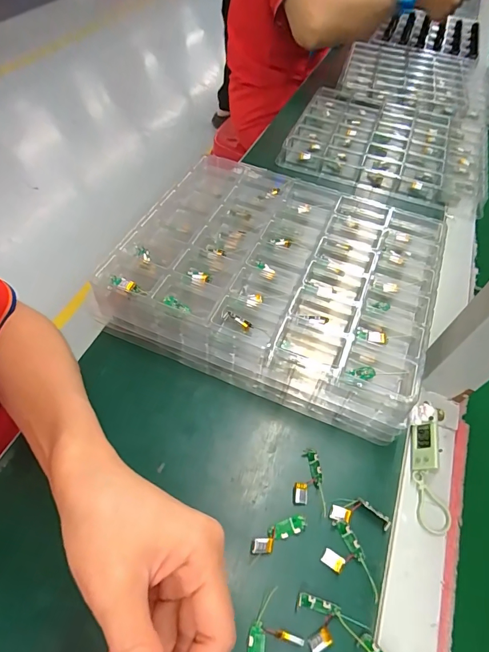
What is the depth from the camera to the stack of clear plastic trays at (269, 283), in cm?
40.4
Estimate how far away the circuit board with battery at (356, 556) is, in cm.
27.8
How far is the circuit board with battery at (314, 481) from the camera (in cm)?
30.8
